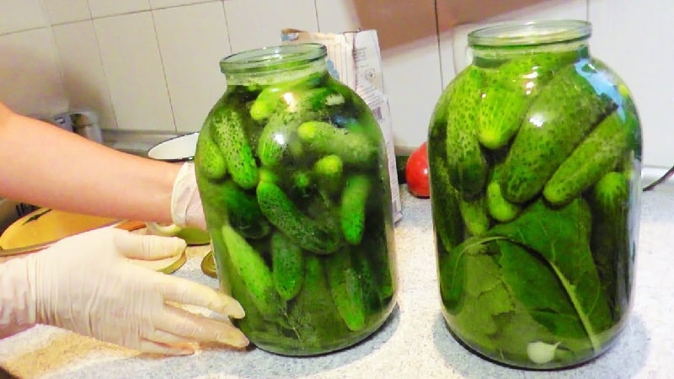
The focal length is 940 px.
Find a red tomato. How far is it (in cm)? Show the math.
Pixel: (418, 172)
Edge pixels: (418, 196), (422, 143)
Size in the image = sqrt((422 - 418)^2 + (196 - 143)^2) = 53 px
Actual size: about 6.0 cm
Distance from the camera = focal length * actual size / size in the image = 940 * 6.0 / 53 = 106.4 cm
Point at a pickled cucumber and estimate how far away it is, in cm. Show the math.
Pixel: (553, 129)
Edge pixels: (506, 198), (594, 70)
Size in the image = sqrt((594 - 506)^2 + (198 - 70)^2) = 155 px
Actual size: about 10.2 cm
Distance from the camera = focal length * actual size / size in the image = 940 * 10.2 / 155 = 61.9 cm
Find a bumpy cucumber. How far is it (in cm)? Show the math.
Pixel: (612, 238)
Edge pixels: (609, 173), (617, 316)
Size in the image = sqrt((617 - 609)^2 + (316 - 173)^2) = 143 px
Actual size: about 9.7 cm
Distance from the camera = focal length * actual size / size in the image = 940 * 9.7 / 143 = 63.8 cm
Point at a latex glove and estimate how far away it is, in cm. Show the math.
Pixel: (187, 199)
Edge pixels: (184, 163), (189, 226)
Size in the image = sqrt((189 - 184)^2 + (226 - 163)^2) = 63 px
Actual size: about 6.2 cm
Distance from the camera = focal length * actual size / size in the image = 940 * 6.2 / 63 = 92.5 cm
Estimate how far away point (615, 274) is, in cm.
64.6
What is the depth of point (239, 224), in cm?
70.0
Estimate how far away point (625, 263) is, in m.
0.653
